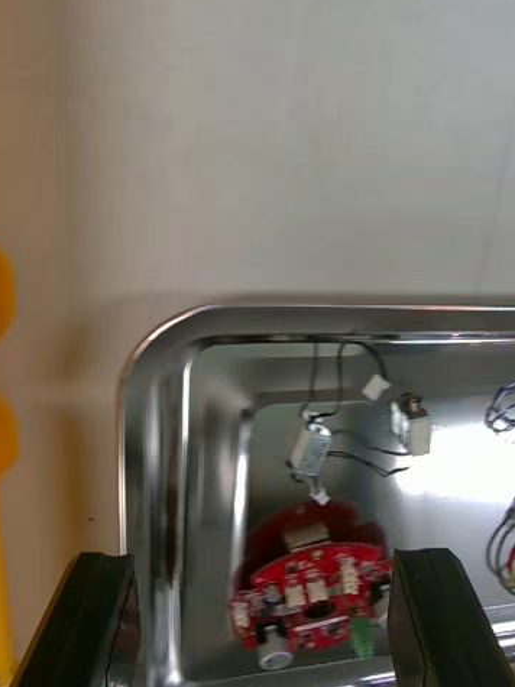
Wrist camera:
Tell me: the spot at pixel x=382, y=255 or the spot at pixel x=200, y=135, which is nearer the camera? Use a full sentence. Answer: Of the spot at pixel x=382, y=255 and the spot at pixel x=200, y=135, the one in front from the camera's view is the spot at pixel x=200, y=135.
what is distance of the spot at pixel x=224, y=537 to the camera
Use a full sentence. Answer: Along the camera's viewing axis, the spot at pixel x=224, y=537 is 28.5 centimetres out.
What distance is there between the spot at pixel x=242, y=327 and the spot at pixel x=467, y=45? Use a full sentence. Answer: The straight-line distance between the spot at pixel x=242, y=327 and the spot at pixel x=467, y=45 is 14.0 centimetres.
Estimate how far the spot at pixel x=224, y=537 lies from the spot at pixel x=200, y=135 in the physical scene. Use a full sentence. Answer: Between the spot at pixel x=200, y=135 and the spot at pixel x=224, y=537, the distance is 18.9 centimetres.
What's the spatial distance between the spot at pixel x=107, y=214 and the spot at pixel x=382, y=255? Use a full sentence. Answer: The spot at pixel x=382, y=255 lies at a distance from the spot at pixel x=107, y=214 of about 11.4 centimetres.
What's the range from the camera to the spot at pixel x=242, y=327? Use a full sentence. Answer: The z-distance from the camera to the spot at pixel x=242, y=327 is 21.0 centimetres.
